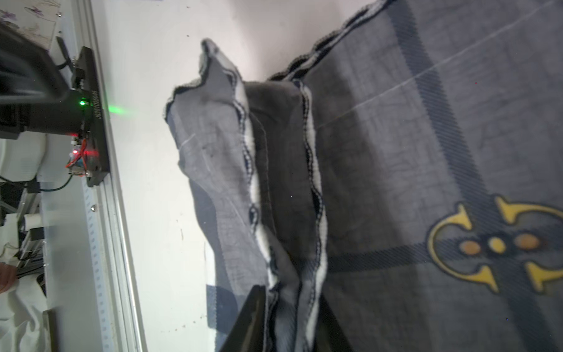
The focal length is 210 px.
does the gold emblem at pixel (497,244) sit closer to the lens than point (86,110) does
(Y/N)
Y

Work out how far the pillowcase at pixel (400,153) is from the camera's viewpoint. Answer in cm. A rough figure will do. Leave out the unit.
9

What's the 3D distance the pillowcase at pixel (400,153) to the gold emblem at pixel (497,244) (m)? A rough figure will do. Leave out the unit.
0.04

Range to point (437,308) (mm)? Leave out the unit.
85

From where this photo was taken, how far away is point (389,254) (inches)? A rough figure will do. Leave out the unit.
4

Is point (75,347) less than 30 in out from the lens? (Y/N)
Y

